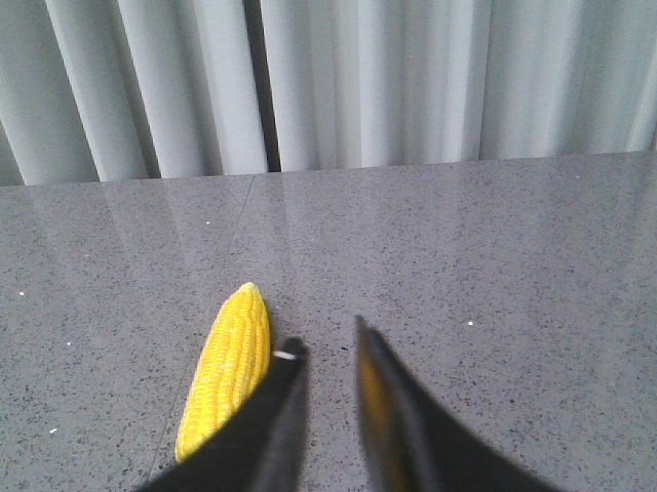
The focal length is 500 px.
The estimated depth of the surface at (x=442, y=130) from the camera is 27 inches.
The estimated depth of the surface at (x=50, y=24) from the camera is 26 inches.
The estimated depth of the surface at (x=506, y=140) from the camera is 28 inches.
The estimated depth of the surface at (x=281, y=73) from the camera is 26 inches.
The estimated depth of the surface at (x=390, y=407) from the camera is 3 inches.
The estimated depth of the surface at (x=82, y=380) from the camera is 15 inches.
